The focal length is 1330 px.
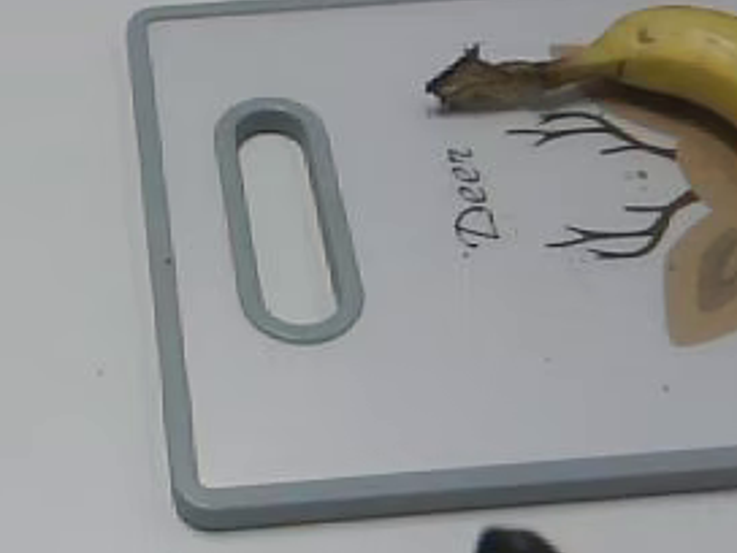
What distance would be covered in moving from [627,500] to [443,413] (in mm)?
57

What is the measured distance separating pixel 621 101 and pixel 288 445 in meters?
0.193

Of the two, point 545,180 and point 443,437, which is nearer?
point 443,437

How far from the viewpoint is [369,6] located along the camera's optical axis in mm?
526

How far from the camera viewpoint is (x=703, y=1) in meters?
0.543

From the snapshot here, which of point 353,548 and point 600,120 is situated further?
point 600,120

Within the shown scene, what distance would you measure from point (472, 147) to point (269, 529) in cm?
16.8

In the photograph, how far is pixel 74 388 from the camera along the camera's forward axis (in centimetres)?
40.4

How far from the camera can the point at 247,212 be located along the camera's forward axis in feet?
1.490

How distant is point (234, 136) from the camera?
0.475 meters

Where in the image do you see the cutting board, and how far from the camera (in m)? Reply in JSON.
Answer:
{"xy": [199, 454], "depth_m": 0.388}

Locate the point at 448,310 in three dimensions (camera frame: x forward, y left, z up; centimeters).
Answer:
(43.2, -2.5, -1.1)

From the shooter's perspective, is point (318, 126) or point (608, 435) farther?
point (318, 126)

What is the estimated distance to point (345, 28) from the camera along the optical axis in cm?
51.7

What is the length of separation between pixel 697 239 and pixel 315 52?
0.503 feet

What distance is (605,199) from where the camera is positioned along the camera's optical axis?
469mm

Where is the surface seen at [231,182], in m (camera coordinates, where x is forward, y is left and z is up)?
(0.460, 0.047, 0.033)

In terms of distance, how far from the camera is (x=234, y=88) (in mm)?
491
